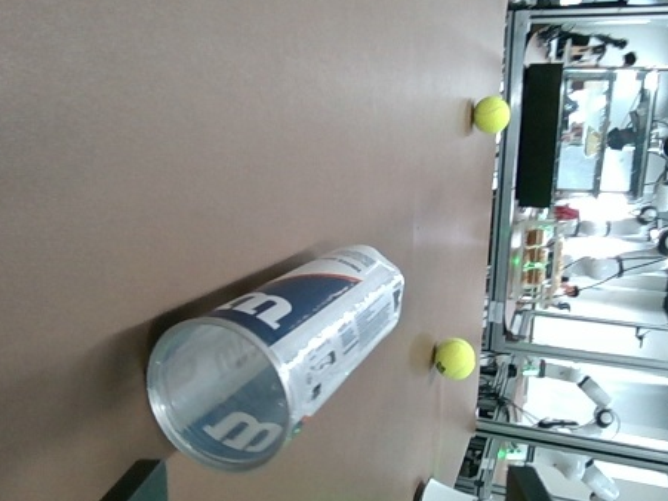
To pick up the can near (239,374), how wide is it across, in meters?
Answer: 0.071
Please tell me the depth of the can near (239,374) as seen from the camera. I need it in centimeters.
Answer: 27.2
